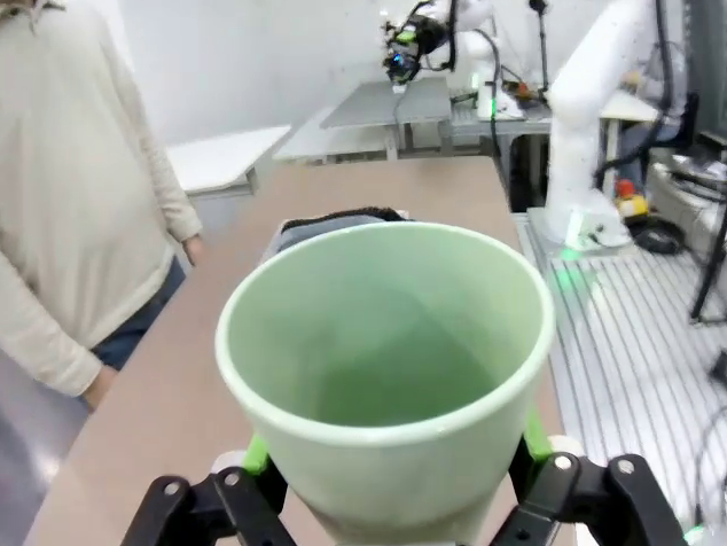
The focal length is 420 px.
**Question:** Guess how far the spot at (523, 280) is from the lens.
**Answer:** 0.10 meters or so.

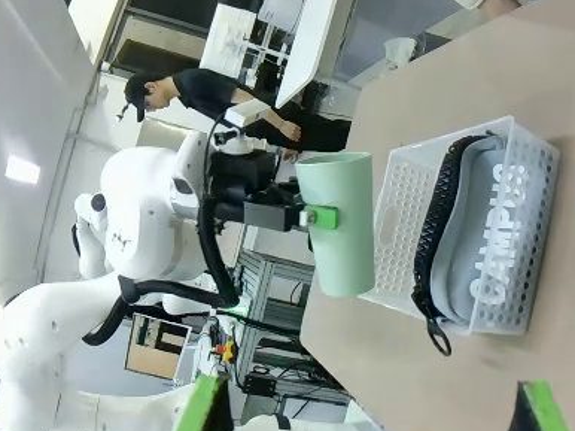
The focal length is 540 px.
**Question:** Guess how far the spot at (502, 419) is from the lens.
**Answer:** 0.48 meters or so.

